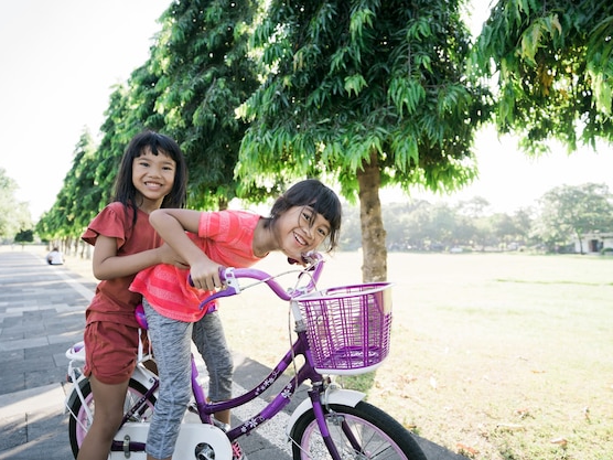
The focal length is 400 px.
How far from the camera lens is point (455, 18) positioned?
459 centimetres

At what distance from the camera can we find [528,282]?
60.6ft

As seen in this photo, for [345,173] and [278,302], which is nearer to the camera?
[345,173]

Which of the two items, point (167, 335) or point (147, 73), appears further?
point (147, 73)

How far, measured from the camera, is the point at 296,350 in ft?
5.95

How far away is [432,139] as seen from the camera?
4273 mm

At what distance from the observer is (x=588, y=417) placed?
3.23 m

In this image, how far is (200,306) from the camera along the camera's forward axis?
185 cm

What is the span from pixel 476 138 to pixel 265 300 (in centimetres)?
711

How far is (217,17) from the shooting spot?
8229 mm

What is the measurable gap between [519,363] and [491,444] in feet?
8.14

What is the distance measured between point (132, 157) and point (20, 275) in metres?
20.0

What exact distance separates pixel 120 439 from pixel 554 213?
84070mm

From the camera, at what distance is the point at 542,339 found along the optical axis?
648cm

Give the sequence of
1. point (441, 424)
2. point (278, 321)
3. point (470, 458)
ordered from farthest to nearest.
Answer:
point (278, 321)
point (441, 424)
point (470, 458)

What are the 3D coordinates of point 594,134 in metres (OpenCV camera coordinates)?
(2.82, -0.94, 3.94)

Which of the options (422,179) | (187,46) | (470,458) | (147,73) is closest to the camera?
(470,458)

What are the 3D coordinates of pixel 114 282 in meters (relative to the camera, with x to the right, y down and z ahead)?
(-0.97, 0.27, 2.02)

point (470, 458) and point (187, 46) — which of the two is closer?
point (470, 458)

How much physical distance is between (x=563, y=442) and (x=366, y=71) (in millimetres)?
3817

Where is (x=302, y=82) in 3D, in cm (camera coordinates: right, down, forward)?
(-4, -168, 457)

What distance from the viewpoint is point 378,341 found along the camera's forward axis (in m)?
1.53

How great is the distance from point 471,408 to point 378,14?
4103 mm
